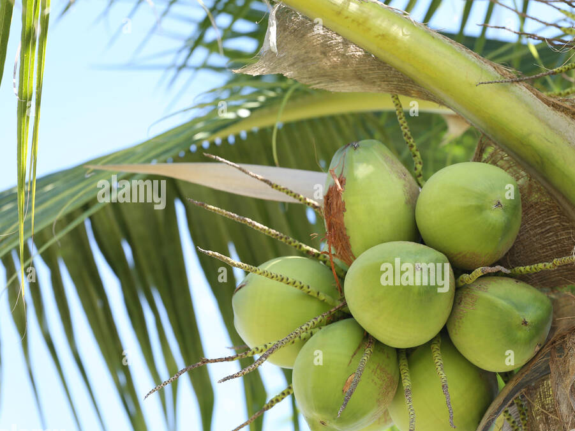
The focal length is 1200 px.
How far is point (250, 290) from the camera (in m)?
2.022
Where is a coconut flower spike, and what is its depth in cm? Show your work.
Pixel: (226, 359)
Edge pixels: (144, 395), (318, 329)
Size in pixels = √((318 − 144)² + (395 − 329)²) = 186 px
Actual size ≈ 30.3 cm
Distance = focal length × actual size / size in pixels = 1200 × 30.3 / 186 = 195.5 cm
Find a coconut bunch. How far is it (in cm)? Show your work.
Pixel: (397, 301)
Edge pixels: (157, 387), (519, 224)
Size in pixels = √((519 − 157)² + (387 − 224)²) = 397 px
Actual size ≈ 65.3 cm
Distance = focal length × actual size / size in pixels = 1200 × 65.3 / 397 = 197.4 cm
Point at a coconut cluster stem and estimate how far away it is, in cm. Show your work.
Pixel: (271, 276)
Edge pixels: (196, 246), (336, 301)
Size in pixels = √((336 − 196)² + (301 − 246)²) = 150 px
Actual size ≈ 24.9 cm
Distance = focal length × actual size / size in pixels = 1200 × 24.9 / 150 = 199.2 cm
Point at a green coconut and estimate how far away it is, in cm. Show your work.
Pixel: (368, 199)
Edge pixels: (364, 251), (373, 140)
Size in pixels = √((373 − 364)² + (251 − 140)²) = 111 px
Actual size ≈ 18.9 cm
Distance = focal length × actual size / size in pixels = 1200 × 18.9 / 111 = 204.3 cm
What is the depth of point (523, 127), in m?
2.010
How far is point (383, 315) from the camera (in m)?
1.872
